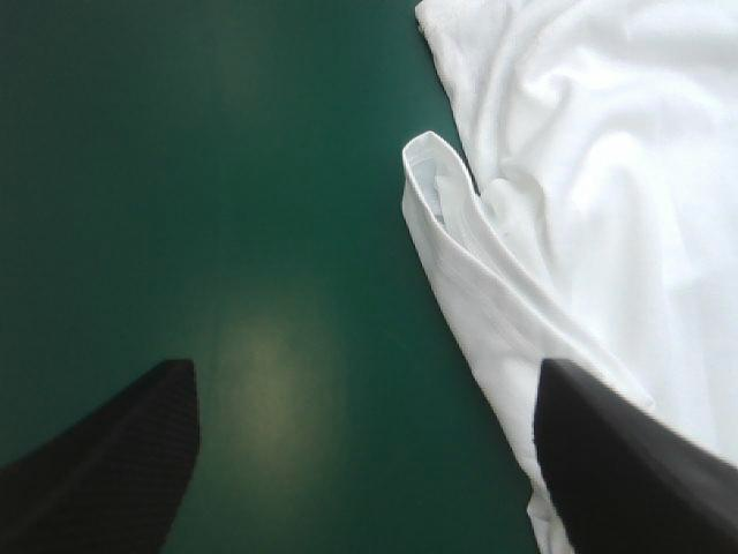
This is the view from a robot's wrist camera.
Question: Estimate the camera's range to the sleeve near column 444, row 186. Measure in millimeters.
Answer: 312 mm

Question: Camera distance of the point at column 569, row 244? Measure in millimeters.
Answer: 290 mm

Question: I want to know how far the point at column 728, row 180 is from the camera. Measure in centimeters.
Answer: 29.0 cm

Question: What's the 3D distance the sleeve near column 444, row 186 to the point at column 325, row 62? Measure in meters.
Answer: 0.112 m

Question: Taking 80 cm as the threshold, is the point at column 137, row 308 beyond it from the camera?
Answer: no

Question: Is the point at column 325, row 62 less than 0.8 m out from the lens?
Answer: yes

